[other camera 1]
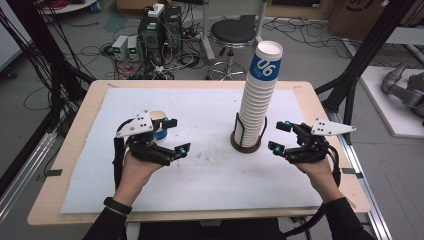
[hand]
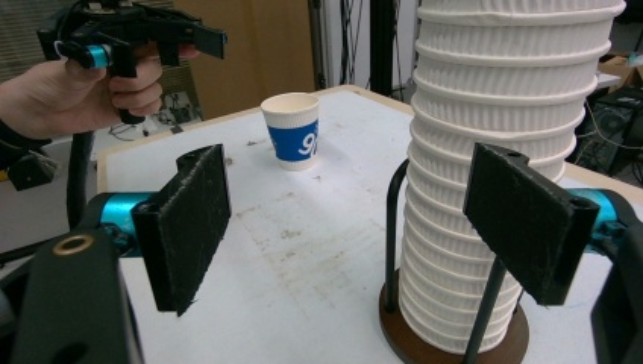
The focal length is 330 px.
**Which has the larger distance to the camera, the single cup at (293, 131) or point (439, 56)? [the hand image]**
the single cup at (293, 131)

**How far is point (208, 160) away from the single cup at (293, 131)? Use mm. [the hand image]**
350 millimeters

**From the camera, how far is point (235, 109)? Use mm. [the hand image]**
2026 millimeters

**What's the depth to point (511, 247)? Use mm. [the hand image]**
83 millimeters

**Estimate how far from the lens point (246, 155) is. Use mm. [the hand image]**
525 millimeters

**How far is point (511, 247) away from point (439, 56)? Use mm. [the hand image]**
91 millimeters

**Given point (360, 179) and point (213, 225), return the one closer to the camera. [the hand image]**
point (213, 225)

